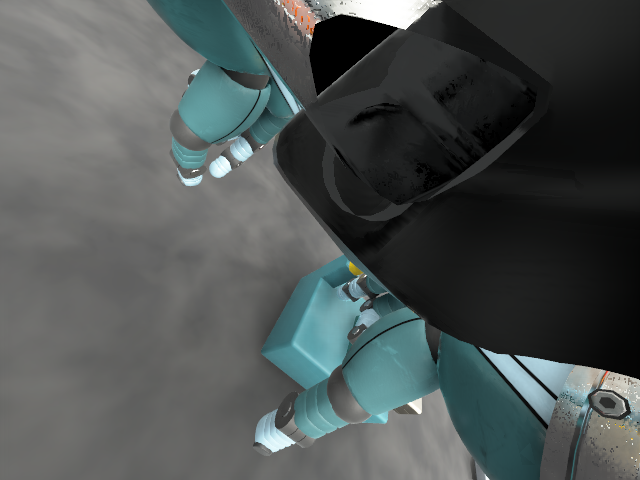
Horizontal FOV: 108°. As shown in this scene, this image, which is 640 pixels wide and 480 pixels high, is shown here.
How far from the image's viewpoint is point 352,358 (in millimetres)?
81

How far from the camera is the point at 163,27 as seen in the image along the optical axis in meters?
0.269

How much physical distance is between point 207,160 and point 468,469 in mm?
459

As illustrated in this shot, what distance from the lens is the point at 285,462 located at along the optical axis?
15.6cm

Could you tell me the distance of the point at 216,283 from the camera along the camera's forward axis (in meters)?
0.179

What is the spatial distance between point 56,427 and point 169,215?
0.126 metres

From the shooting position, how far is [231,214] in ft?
0.709

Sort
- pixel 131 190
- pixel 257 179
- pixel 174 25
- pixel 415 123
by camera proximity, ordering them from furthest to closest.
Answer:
pixel 257 179 > pixel 131 190 > pixel 174 25 > pixel 415 123

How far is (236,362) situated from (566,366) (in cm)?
17.0

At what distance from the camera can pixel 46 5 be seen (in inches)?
7.34

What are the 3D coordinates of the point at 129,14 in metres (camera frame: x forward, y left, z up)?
(0.242, 0.197, 0.233)

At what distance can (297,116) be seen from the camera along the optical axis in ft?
0.070

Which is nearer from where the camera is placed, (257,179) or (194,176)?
(194,176)

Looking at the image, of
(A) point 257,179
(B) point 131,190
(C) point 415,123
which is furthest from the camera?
(A) point 257,179

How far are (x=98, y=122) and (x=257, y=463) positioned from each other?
10.21 inches

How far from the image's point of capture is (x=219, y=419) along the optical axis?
0.143 meters

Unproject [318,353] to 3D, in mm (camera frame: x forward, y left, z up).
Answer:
(157, 1, -76)

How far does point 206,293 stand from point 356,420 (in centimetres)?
13.4

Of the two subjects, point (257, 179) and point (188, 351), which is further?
point (257, 179)

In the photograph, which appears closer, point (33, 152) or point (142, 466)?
point (142, 466)

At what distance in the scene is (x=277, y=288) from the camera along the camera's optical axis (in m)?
0.214

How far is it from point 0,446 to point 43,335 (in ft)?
0.135

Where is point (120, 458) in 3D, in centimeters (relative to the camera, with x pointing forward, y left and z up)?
(11.1, 9.4, -10.3)
